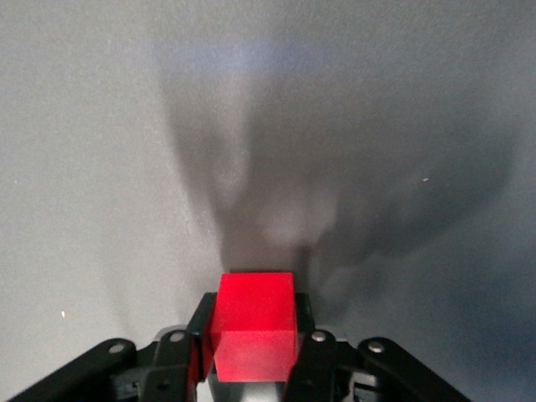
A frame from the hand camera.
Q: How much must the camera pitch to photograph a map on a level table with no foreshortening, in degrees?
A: 29
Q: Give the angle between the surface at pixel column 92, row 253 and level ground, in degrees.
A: 0
